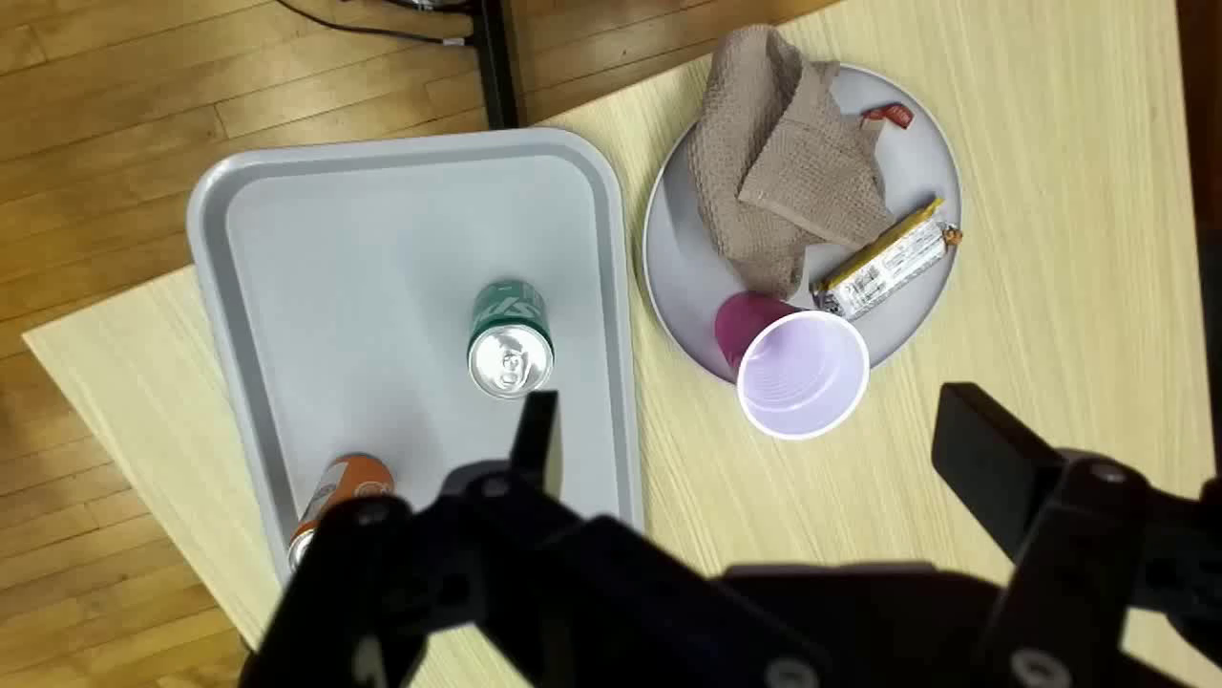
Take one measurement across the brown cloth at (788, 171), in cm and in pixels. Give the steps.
Physical size ≈ 15.9 cm
Edge pixels: (713, 56), (835, 242)
Size in the image = sqrt((835 - 713)^2 + (242 - 56)^2) = 222 px
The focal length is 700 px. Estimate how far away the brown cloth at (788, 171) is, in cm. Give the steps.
Depth = focal length * physical size / size in the image = 700 * 15.9 / 222 = 50.1 cm
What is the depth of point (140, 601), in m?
1.363
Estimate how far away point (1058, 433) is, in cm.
66.8
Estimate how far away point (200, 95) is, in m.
1.106
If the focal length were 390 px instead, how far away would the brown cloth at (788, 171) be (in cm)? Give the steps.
Depth = focal length * physical size / size in the image = 390 * 15.9 / 222 = 27.9 cm
